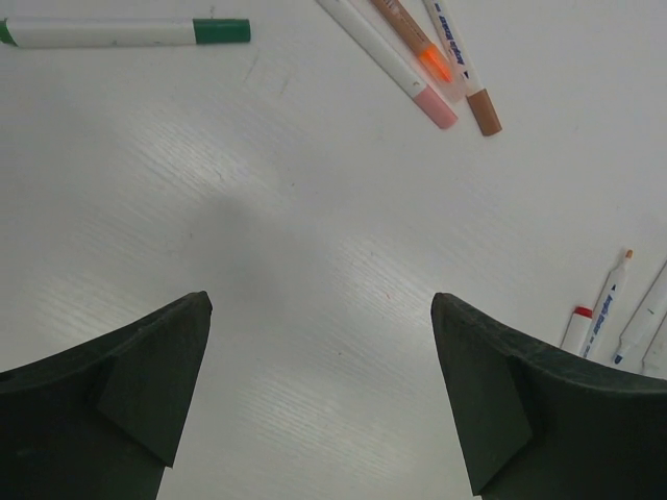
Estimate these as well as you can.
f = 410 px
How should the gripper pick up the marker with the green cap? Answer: Grip it across the middle of its white barrel with light pressure so the cap stays on.
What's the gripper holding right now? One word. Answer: Nothing
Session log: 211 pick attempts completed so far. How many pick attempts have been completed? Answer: 211 pick attempts have been completed so far.
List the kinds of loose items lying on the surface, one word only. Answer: Markers
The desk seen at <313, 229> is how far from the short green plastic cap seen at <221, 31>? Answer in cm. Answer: 12.2cm.
